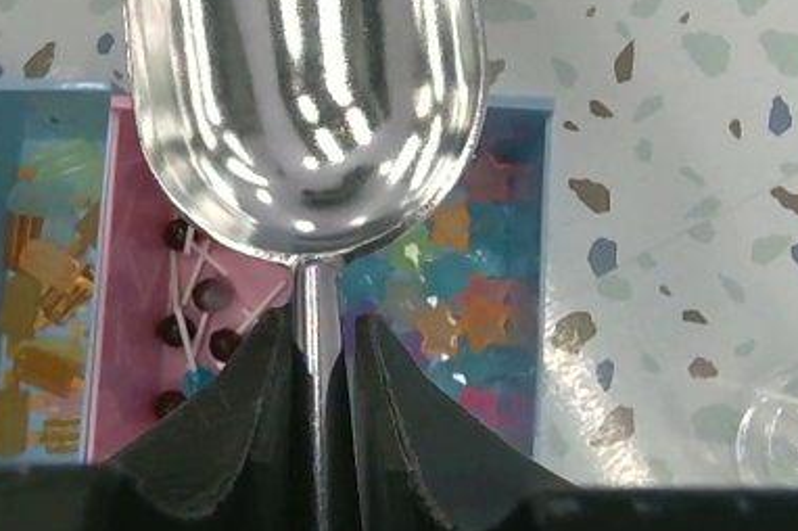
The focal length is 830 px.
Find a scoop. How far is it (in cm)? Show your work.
Location: (303, 26)
Edge pixels: (157, 178), (468, 156)
Size in pixels = √((468 − 157)² + (178 − 156)²) = 312 px
True size ≈ 5.1 cm
Distance = focal length × true size ÷ size in pixels = 830 × 5.1 ÷ 312 = 13.6 cm
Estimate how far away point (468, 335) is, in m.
0.323
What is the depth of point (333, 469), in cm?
10.9
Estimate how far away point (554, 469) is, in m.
0.325
